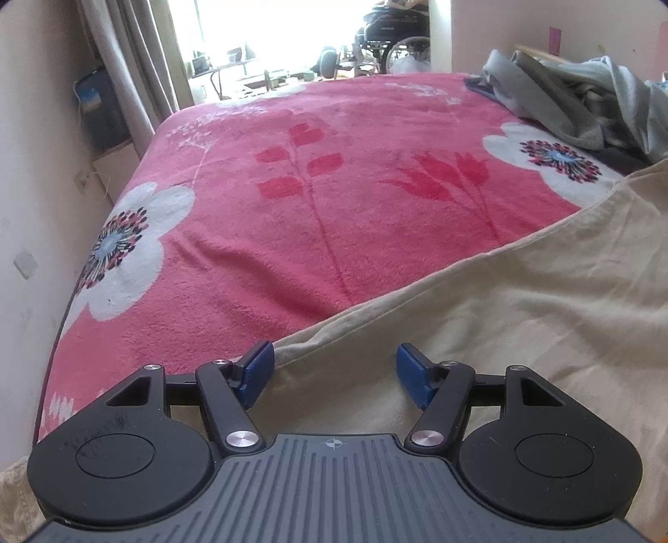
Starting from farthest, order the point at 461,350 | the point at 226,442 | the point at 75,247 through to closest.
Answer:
the point at 75,247
the point at 461,350
the point at 226,442

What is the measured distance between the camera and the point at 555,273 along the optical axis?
7.35 inches

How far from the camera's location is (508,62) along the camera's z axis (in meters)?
0.416

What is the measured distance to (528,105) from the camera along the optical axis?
0.404 meters

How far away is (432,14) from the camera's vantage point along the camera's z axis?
4.237 feet

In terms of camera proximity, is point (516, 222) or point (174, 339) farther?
point (516, 222)

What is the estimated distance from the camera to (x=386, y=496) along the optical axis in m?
0.046

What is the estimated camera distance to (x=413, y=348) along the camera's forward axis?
5.29 inches

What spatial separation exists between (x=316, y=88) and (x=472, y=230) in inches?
19.69

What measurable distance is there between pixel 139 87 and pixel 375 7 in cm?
153.3

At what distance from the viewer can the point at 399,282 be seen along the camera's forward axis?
0.675 feet

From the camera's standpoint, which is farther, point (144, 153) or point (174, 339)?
point (144, 153)

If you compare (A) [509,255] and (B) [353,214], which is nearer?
(A) [509,255]

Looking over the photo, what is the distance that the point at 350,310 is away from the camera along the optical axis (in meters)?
0.176

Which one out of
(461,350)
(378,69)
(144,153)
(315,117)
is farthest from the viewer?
(378,69)

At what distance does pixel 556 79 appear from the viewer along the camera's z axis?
0.365 m

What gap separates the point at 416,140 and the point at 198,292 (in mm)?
312

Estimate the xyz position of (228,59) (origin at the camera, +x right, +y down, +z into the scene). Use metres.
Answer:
(-0.677, -1.355, 1.533)

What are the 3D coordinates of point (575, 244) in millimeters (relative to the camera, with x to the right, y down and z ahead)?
(195, -26, 201)

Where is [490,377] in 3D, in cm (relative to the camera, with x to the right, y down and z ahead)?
(5.1, 3.4, 9.1)

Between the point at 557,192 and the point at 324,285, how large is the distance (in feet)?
0.886

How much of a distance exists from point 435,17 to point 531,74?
4.774ft

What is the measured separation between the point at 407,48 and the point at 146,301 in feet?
7.008
